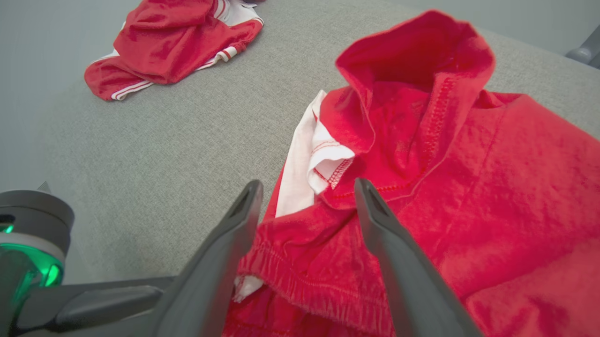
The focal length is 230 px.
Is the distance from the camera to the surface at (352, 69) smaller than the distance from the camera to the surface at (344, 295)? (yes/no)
no

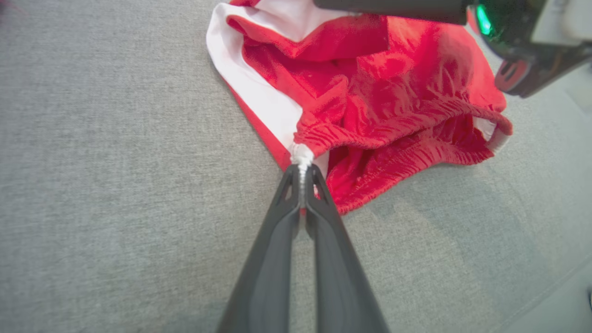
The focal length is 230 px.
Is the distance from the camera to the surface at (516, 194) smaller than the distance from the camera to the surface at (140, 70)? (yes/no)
no

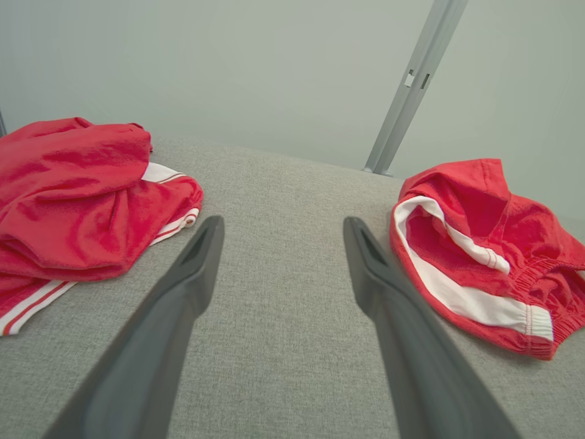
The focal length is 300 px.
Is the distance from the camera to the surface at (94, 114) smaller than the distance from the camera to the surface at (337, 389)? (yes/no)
no

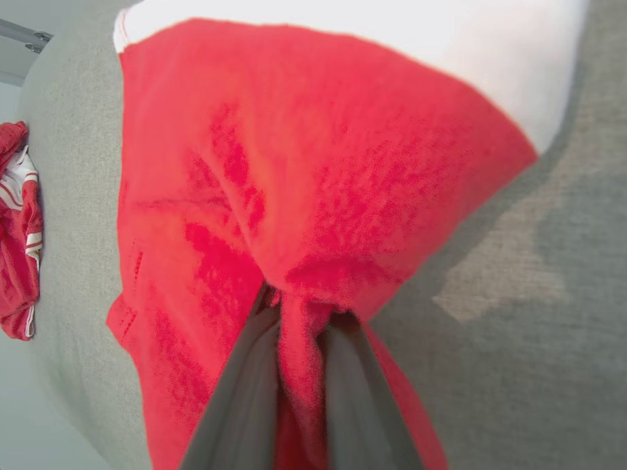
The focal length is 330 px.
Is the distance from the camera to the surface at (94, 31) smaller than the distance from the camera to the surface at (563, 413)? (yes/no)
no

